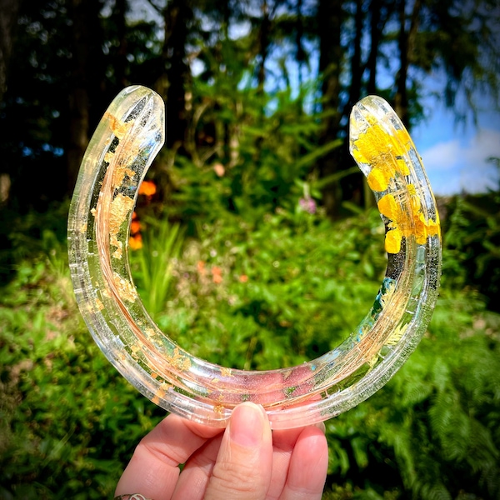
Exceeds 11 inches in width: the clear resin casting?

no

